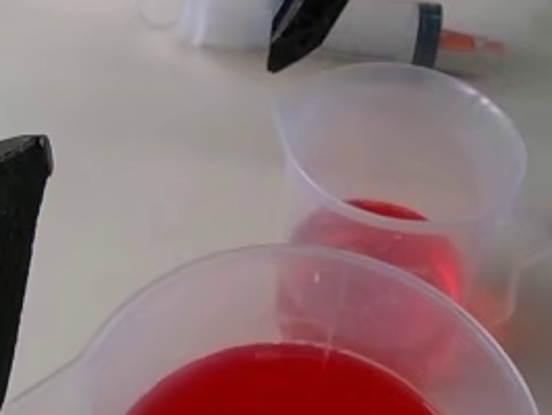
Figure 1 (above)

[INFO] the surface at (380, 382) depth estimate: 199 mm
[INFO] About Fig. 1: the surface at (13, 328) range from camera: 89 mm
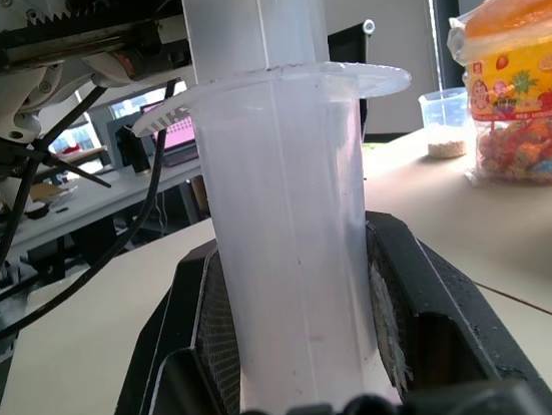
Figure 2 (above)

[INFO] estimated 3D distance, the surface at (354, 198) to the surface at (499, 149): 457 mm
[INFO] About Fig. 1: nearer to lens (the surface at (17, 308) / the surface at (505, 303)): The surface at (17, 308)
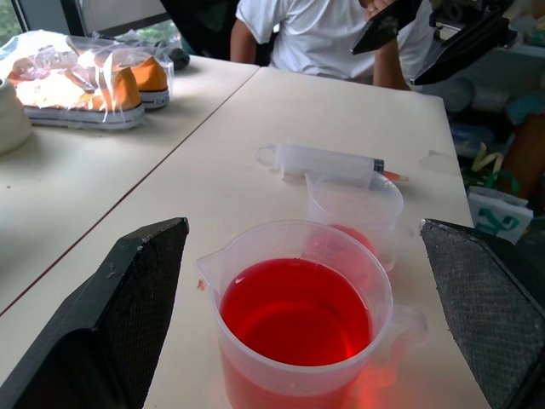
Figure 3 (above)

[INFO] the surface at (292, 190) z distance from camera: 386 mm
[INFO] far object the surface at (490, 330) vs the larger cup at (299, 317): The larger cup at (299, 317)
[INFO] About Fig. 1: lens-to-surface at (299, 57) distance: 379 mm
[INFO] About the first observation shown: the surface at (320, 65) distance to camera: 407 mm
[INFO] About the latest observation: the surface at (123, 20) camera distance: 1027 mm
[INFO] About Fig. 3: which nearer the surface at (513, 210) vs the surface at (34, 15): The surface at (34, 15)
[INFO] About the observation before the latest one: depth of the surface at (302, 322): 79 mm
